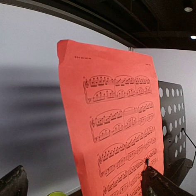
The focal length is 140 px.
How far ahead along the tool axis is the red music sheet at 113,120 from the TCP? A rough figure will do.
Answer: ~0.09 meters
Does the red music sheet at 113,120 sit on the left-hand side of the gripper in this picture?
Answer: no
